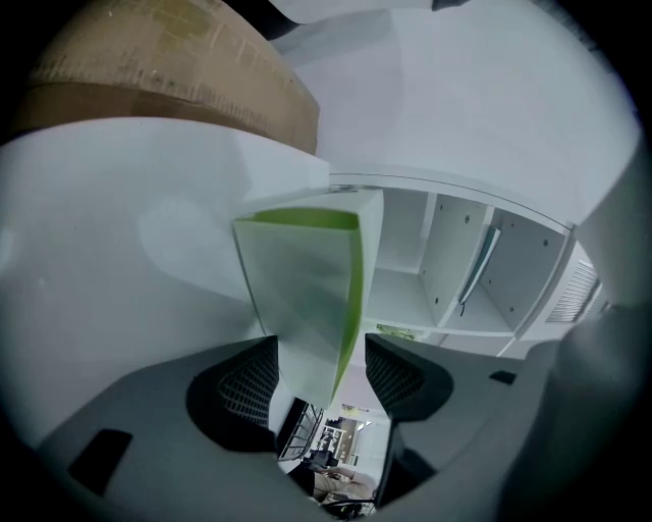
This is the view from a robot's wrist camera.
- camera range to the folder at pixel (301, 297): 7.2 cm
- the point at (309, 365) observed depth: 9.8 cm
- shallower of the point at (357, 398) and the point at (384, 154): The point at (384, 154)
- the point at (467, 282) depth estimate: 21.3 cm
